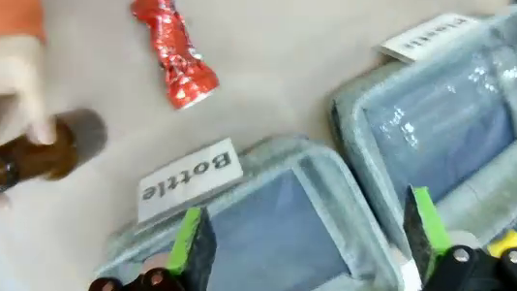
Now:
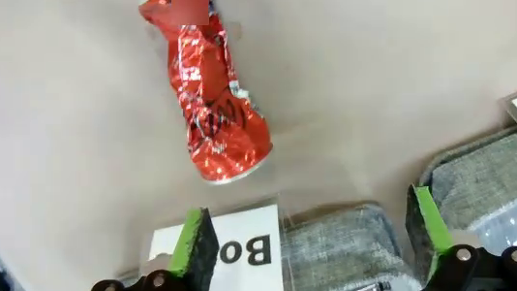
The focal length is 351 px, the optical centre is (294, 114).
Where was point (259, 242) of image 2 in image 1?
[221, 157]
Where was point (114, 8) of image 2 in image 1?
[111, 15]
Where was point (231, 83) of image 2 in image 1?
[190, 49]
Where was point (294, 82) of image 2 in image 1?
[230, 49]
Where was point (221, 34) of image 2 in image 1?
[182, 22]
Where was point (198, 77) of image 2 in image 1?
[172, 38]
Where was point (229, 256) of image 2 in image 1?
[201, 170]
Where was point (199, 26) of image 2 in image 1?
[171, 9]
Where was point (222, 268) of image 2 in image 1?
[196, 177]
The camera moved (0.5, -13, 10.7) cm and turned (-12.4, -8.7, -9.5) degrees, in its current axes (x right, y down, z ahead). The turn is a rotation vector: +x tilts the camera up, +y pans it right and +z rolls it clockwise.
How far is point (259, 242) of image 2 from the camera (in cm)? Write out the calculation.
Match in image 1: (221, 157)
Lens distortion: too large to triangulate
Estimated depth ≈ 23.5 cm
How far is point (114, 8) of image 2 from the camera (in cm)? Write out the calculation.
Match in image 1: (111, 15)
Lens distortion: too large to triangulate
Estimated depth ≈ 21.6 cm
